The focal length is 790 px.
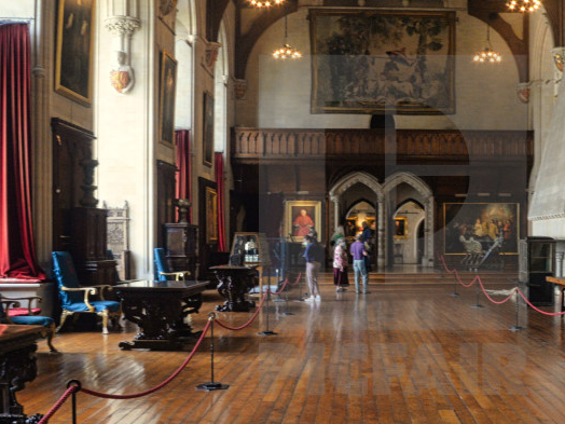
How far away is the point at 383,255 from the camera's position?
68.2 feet

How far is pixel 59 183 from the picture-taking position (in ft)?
31.2

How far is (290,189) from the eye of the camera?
20.9 meters

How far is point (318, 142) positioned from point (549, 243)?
9.17 metres

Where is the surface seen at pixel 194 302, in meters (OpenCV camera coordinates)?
(-0.95, 1.00, 9.15)

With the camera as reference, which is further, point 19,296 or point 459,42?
point 459,42

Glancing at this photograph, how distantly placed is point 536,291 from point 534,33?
10.6m

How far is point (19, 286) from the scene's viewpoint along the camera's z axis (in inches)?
329

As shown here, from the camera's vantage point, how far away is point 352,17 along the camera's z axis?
2116cm

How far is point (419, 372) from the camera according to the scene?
20.6 feet

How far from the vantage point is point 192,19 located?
1641 cm

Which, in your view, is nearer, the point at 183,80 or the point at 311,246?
the point at 311,246

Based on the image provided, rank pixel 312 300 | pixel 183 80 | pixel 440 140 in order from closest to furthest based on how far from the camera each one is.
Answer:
pixel 312 300 < pixel 183 80 < pixel 440 140

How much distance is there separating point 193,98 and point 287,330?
825 centimetres

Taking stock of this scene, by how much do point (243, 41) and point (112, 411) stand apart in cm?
1686

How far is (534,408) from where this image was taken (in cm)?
492

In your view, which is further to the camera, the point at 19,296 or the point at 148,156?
the point at 148,156

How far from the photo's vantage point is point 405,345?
306 inches

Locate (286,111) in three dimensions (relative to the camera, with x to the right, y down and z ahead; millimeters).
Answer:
(123, -2676, 21208)

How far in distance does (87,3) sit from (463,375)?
6.78 m

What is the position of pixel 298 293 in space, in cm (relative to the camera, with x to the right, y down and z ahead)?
(30, 144, 1419)

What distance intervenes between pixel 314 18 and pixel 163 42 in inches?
323

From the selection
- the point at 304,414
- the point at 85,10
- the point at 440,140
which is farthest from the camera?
the point at 440,140
